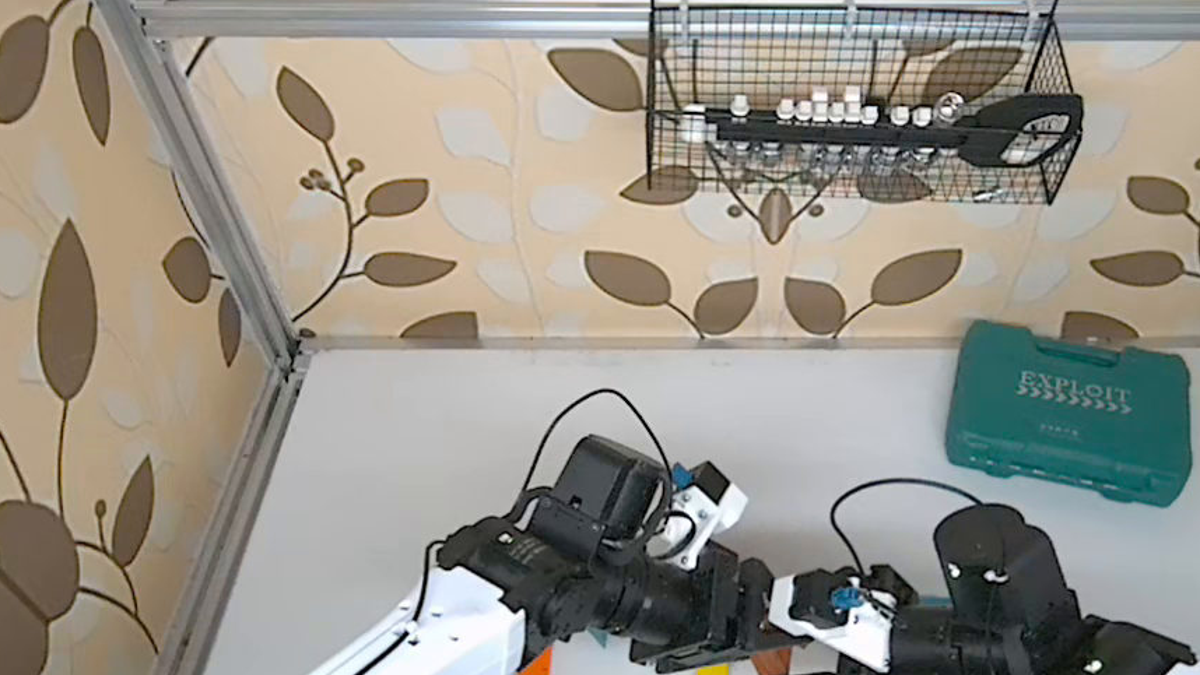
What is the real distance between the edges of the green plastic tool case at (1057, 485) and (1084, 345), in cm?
18.5
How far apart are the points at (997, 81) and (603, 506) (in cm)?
62.6
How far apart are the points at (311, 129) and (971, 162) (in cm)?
65.6
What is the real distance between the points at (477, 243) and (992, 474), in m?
0.619
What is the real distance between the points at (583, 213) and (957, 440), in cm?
47.1
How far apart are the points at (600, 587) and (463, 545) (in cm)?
8.8
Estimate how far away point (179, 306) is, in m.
1.070
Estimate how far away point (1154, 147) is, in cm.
105.4
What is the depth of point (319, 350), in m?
1.245
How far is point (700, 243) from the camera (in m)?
1.151
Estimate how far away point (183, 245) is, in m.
1.074
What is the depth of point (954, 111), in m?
0.812
